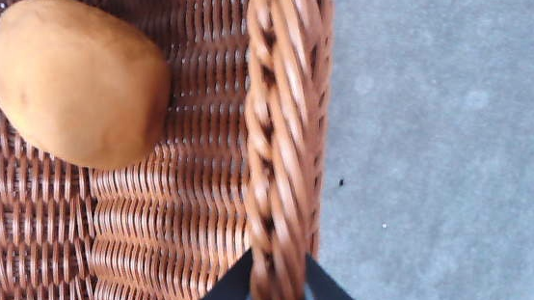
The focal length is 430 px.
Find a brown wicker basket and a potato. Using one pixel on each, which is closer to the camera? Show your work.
Brown wicker basket: at (79, 251), depth ≈ 21.8 cm
Potato: at (79, 81), depth ≈ 15.2 cm
Depths: 15.2 < 21.8
Answer: potato
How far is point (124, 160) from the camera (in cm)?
17.5
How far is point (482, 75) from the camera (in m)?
0.231
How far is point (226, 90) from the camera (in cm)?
17.3
